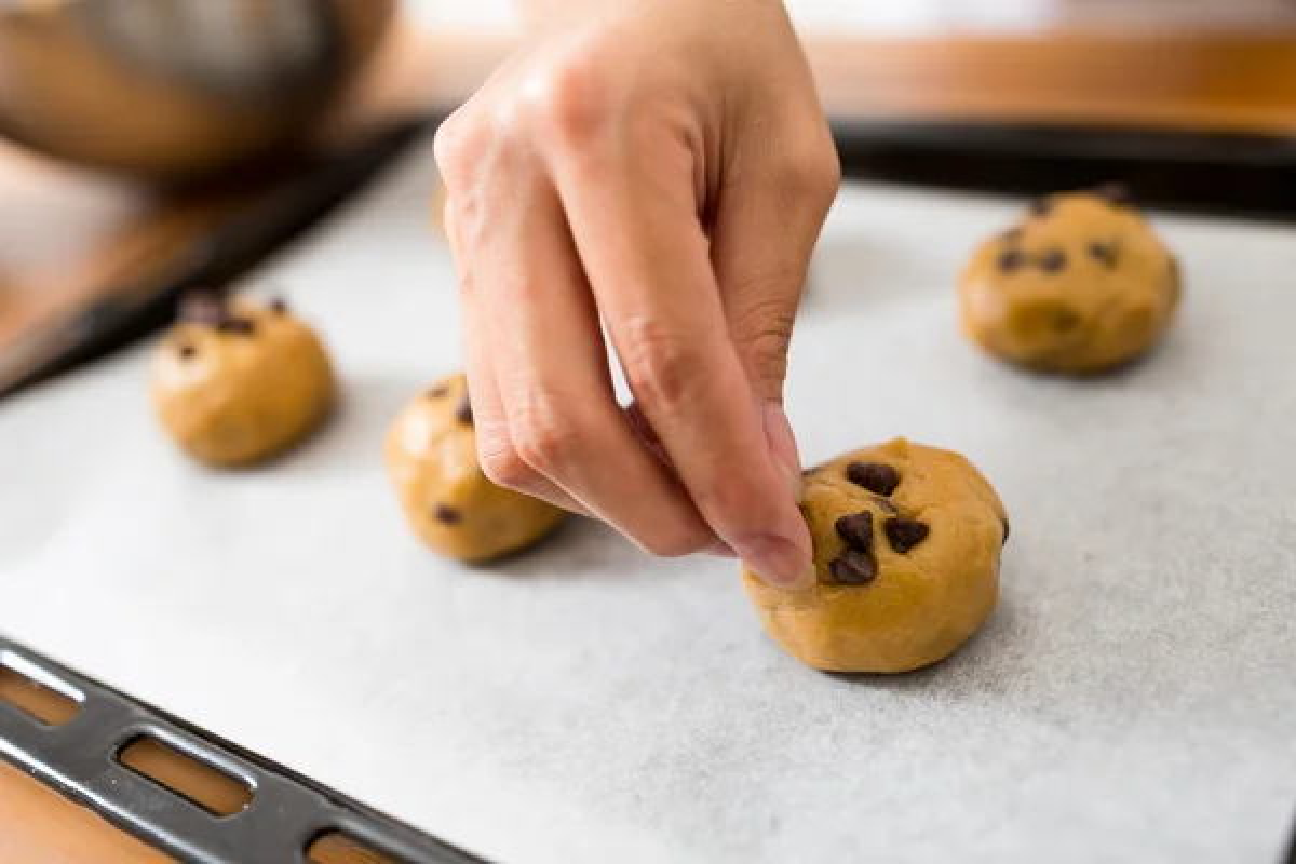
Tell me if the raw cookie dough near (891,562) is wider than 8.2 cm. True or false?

False.

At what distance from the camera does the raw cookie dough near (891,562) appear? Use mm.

Roughly 335 mm.

